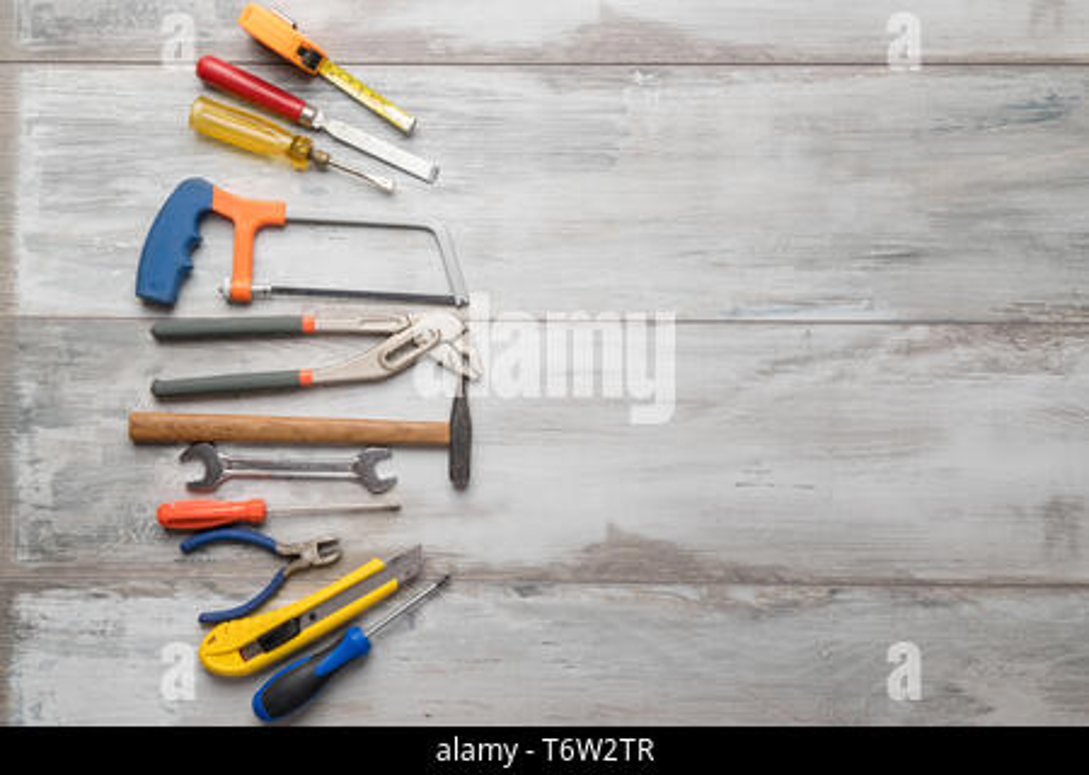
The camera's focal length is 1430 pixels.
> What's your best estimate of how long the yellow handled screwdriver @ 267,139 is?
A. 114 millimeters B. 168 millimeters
B
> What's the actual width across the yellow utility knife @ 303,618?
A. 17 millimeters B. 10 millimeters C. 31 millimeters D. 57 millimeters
C
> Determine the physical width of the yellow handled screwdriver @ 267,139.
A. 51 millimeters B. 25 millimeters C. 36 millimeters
B
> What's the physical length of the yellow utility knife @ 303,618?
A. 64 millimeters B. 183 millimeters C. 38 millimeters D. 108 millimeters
B
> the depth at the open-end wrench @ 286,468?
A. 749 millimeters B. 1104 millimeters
B
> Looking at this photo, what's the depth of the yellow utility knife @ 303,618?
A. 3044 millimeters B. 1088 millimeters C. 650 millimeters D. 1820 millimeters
B
